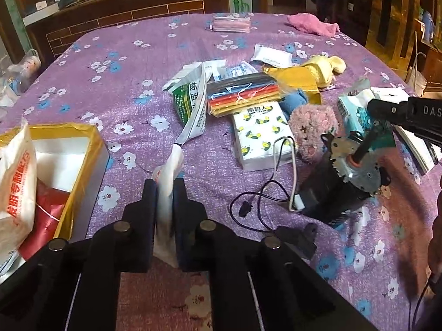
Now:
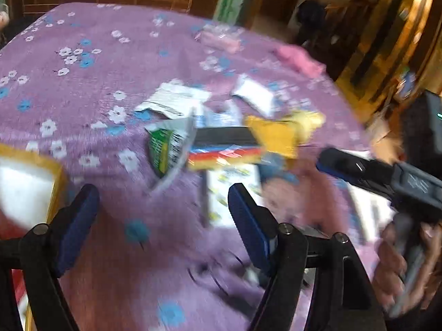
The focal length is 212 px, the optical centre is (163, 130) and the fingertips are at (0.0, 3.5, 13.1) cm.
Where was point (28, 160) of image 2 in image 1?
[67, 130]
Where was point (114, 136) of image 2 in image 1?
[143, 105]
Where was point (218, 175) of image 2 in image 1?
[243, 116]
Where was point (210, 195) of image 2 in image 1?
[239, 134]
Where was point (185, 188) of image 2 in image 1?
[215, 137]
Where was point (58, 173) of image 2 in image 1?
[93, 131]
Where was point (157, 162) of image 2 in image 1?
[183, 116]
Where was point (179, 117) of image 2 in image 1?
[193, 71]
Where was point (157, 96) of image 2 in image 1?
[179, 74]
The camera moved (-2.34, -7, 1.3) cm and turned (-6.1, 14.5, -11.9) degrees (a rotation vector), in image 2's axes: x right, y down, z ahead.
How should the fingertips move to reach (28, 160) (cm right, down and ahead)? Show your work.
Match in image 1: (67, 130)
Lens distortion: too large to triangulate
Estimated depth ≈ 15.6 cm
Right of the camera ≈ -11.7 cm
Down from the camera ≈ 2.6 cm
Offset = (right, down, depth) - fingertips = (-11.7, 2.6, 15.6) - (0.0, 3.5, 13.1) = (-11.7, -0.9, 2.5) cm
Is that point where the fingertips would close? no
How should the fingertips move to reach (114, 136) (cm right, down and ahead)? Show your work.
Match in image 1: (143, 105)
Lens distortion: small
With the camera's turn undone = (143, 105) rotated by (6.1, -14.5, 11.9) degrees = (94, 70)
Shift in y = 70 - 136 = -66 px
Pixels from centre = 70 - 130 = -60 px
Depth = (focal length · move down - pixels from centre · move ahead) / shift = (212 · (-7) - (-60) · 1.3) / (-66) = (-1484 - (-78)) / (-66) = -1406 / (-66) = 21.3 cm
Right of the camera = (x - centre x) · depth / focal length = (114 - 163) · 21.3 / 212 = -4.9 cm
Down from the camera = (y - centre y) · depth / focal length = (136 - 130) · 21.3 / 212 = 0.6 cm
Offset = (right, down, depth) - fingertips = (-4.9, 0.6, 21.3) - (0.0, 3.5, 13.1) = (-4.9, -2.9, 8.2) cm
Is that point where the fingertips would close? no
